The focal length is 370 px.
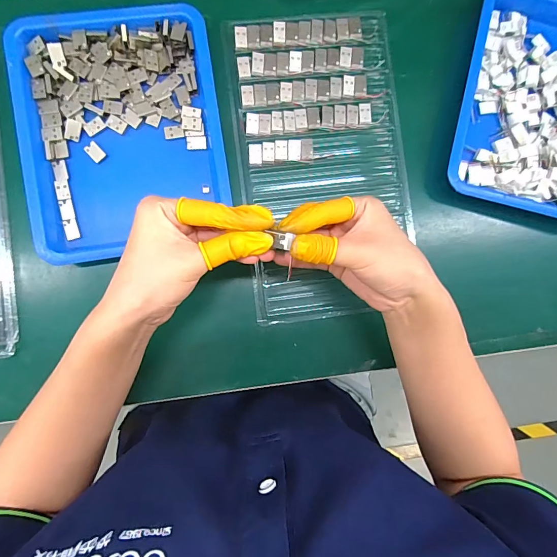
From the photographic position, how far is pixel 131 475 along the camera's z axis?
0.802 feet

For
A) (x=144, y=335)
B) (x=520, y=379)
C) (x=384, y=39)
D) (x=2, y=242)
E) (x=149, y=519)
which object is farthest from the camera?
(x=520, y=379)

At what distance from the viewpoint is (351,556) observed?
0.614 ft

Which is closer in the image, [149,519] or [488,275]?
[149,519]

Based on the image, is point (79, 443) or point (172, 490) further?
point (79, 443)

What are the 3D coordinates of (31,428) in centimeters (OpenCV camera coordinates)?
(-18.3, 11.1, 27.6)

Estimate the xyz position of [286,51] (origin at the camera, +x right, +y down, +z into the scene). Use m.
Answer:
(0.007, -0.219, 0.358)

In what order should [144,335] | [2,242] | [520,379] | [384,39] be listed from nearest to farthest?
[144,335]
[2,242]
[384,39]
[520,379]

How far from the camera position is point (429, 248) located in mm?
382

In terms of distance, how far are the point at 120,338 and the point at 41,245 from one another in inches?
5.37

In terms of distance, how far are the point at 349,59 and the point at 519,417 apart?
60.36 inches

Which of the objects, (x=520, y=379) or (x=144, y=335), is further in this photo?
(x=520, y=379)

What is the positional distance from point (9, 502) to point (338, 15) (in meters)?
0.504

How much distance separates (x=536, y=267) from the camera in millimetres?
393

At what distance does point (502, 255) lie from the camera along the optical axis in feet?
1.272

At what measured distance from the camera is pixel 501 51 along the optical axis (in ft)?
1.235

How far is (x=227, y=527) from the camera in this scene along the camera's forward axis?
19.9cm

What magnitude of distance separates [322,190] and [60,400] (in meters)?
0.280

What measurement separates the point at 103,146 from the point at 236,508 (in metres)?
0.316

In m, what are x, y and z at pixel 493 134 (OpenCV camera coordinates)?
(0.218, -0.147, 0.379)

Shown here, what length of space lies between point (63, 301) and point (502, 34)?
511mm

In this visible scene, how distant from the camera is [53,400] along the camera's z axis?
26.7cm

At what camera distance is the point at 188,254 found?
9.65 inches
